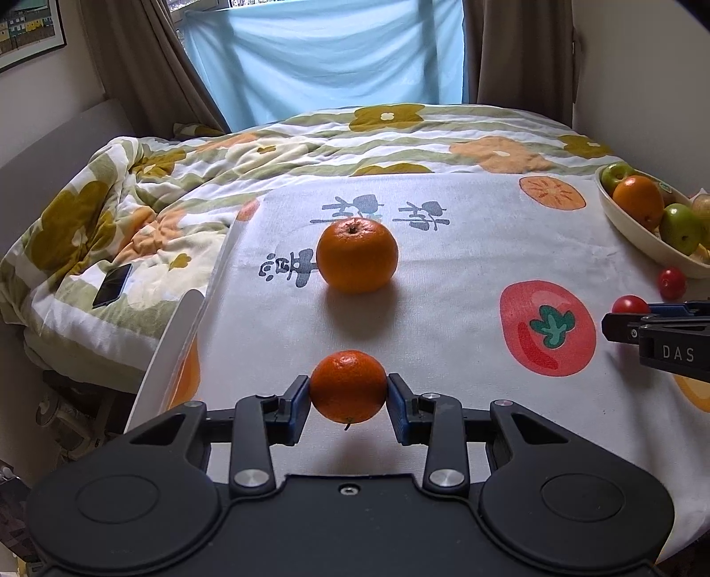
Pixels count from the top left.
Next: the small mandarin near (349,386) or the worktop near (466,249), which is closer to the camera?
the small mandarin
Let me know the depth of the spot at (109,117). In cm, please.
101 cm
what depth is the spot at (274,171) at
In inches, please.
34 in
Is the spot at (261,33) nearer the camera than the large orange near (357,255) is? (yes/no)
no
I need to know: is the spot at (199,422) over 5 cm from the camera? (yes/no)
yes
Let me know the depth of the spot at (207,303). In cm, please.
23 cm
